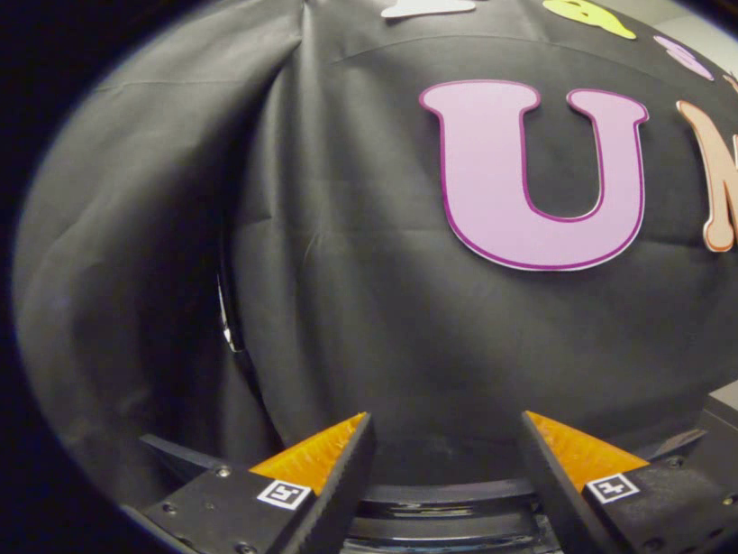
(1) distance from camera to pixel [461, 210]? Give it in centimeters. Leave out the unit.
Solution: 29.4
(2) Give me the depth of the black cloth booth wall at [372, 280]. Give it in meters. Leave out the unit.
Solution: 0.325
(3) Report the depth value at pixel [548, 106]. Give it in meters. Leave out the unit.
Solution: 0.250
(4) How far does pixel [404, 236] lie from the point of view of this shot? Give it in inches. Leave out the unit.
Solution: 12.3
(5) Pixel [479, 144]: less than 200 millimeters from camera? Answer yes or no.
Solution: no
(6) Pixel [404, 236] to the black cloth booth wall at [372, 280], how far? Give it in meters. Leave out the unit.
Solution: 0.063
